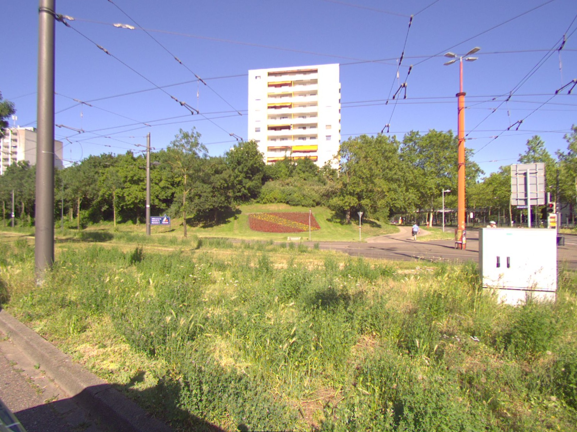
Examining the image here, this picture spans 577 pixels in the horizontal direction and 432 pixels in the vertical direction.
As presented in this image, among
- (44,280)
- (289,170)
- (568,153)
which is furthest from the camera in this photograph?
(289,170)

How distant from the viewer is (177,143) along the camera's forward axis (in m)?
25.9

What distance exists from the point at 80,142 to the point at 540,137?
61.2 metres

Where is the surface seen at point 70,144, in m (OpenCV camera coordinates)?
(-14.75, -4.74, 23.59)

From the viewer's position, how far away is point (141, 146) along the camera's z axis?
1827 cm

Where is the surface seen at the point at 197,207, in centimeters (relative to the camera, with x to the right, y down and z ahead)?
(-1096, -97, 4256)

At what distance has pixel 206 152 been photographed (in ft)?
81.2

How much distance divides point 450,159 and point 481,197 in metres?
15.8

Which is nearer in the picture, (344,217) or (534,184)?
(534,184)

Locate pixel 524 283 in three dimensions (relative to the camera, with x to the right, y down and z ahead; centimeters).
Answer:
(420, 117, 668)

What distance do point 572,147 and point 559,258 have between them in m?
50.2

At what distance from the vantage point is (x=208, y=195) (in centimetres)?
4321

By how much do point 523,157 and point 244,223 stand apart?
42.7 meters

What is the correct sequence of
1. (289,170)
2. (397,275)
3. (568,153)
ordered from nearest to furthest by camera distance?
(397,275) < (568,153) < (289,170)

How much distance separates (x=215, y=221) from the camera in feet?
153

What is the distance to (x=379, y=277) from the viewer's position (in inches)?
340

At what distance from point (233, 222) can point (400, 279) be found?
40.1m

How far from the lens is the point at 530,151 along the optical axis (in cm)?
5697

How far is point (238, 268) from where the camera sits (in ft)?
29.2

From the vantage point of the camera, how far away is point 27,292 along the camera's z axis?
242 inches

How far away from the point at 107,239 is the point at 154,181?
101 feet

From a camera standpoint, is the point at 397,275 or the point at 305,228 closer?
the point at 397,275

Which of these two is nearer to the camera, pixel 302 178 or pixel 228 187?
pixel 228 187
